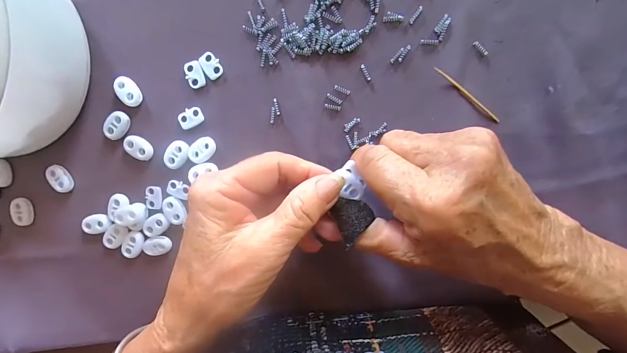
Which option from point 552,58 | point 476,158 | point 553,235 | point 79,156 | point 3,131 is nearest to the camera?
point 476,158

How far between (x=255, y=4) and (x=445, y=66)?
0.449 ft

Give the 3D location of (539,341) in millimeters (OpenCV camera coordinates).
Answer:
(167, 122, 209)

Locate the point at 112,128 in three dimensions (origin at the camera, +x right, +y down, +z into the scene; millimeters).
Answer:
(-150, -36, 211)

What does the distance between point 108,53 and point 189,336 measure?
0.666ft

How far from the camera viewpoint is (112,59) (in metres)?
0.21

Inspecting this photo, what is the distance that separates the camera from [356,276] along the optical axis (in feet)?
0.76

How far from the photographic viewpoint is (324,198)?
0.491 feet

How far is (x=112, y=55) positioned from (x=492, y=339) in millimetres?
329

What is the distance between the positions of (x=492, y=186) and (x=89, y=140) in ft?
0.89

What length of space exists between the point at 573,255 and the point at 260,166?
165 millimetres

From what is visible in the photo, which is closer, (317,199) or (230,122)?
(317,199)

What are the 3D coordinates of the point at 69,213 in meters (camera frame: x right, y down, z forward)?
(-0.196, 0.030, 0.227)

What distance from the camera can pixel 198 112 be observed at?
21.0cm

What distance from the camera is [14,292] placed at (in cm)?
23.8

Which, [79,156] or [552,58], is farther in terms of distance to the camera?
[79,156]

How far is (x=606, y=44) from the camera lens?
0.18m

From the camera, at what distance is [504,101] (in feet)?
0.64

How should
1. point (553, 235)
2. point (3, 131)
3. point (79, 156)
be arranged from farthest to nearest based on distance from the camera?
point (79, 156), point (3, 131), point (553, 235)

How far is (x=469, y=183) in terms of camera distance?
4.59 inches

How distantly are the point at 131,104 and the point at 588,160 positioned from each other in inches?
12.97

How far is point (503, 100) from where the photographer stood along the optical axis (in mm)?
194

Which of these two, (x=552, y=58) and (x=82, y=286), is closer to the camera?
(x=552, y=58)
